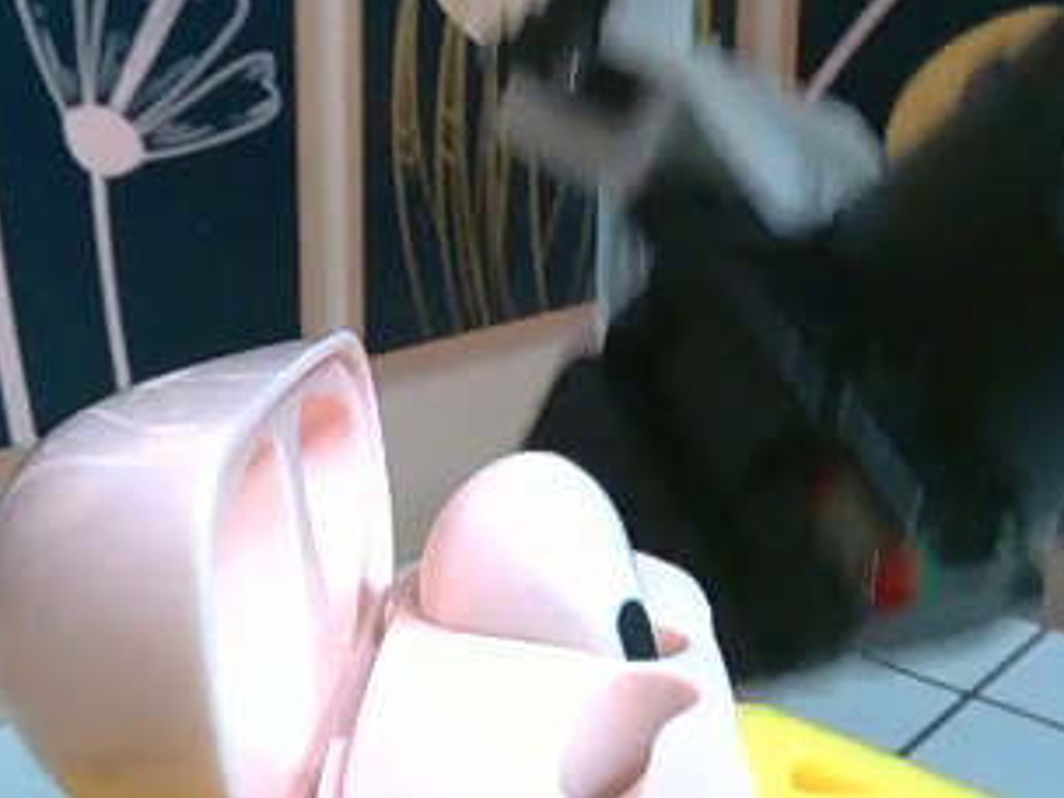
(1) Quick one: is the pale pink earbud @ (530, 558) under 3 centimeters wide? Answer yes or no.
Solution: Yes
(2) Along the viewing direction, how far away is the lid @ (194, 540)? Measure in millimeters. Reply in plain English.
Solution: The camera is separated from the lid @ (194, 540) by 61 millimeters.
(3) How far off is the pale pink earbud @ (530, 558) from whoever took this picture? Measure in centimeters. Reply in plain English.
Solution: The estimated depth of the pale pink earbud @ (530, 558) from the camera is 7.7 centimeters.
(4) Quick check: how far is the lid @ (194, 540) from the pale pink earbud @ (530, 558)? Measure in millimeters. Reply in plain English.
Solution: Between the lid @ (194, 540) and the pale pink earbud @ (530, 558), the distance is 22 millimeters.
